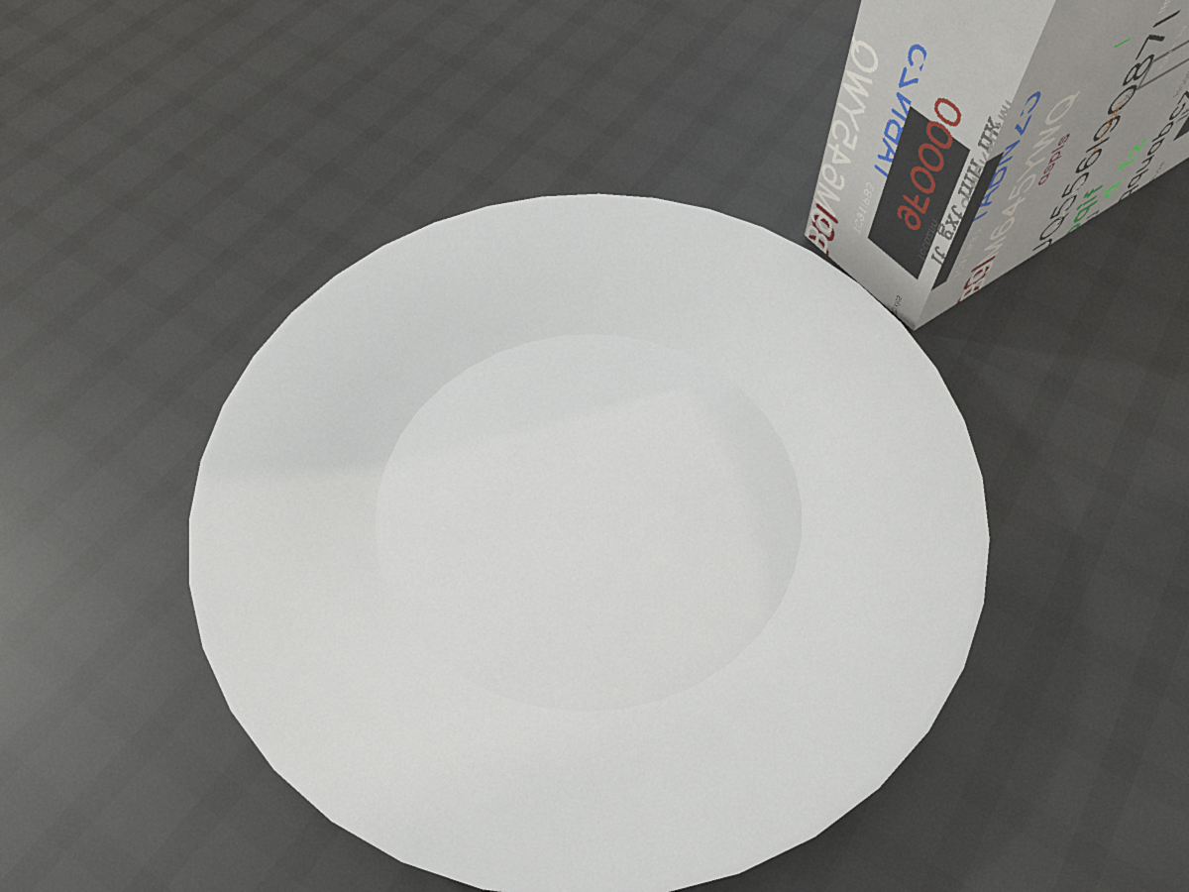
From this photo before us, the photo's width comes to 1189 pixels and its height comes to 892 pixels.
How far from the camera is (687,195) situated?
37.6 centimetres

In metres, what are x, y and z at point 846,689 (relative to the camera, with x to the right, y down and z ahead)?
(0.068, 0.066, 0.253)

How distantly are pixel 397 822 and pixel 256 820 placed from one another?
0.05m

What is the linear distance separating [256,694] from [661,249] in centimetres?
19.9

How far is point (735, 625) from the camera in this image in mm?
274

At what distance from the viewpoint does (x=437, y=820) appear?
232mm

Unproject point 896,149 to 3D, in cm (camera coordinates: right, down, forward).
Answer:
(9.6, -9.4, 29.9)

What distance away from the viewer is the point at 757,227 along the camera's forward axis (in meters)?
0.33

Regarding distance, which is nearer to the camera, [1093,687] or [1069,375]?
[1093,687]

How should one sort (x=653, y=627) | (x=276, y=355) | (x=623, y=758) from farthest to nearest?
(x=276, y=355), (x=653, y=627), (x=623, y=758)

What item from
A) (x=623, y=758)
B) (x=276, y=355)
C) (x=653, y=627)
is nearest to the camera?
(x=623, y=758)

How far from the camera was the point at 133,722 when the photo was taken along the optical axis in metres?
0.27

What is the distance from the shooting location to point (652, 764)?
24.8 cm

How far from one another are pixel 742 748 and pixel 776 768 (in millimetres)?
11

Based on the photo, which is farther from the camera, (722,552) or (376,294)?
(376,294)

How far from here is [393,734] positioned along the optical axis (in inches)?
9.84

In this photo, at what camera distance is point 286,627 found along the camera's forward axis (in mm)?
264

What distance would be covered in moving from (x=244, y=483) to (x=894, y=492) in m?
0.20

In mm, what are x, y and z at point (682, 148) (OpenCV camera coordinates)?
(36, -124, 391)

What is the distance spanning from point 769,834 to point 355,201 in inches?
11.01

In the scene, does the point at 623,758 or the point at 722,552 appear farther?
the point at 722,552

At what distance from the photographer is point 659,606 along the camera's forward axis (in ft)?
0.91

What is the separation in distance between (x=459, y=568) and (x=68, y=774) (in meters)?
0.12
